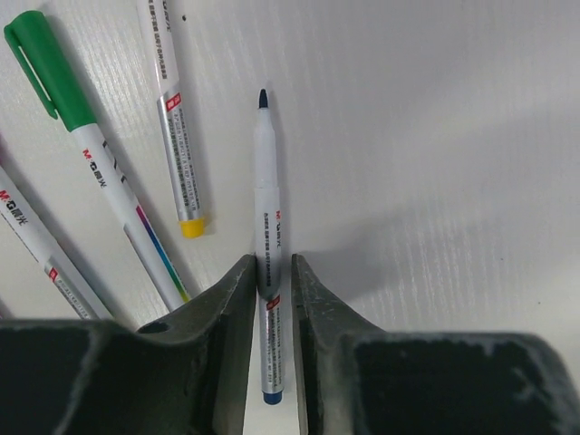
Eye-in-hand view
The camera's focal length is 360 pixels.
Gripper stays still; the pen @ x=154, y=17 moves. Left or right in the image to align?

right

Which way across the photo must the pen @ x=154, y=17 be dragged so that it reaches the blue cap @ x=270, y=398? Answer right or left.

right

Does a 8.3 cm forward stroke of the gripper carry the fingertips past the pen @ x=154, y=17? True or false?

True

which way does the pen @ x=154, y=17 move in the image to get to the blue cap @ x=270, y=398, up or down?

down

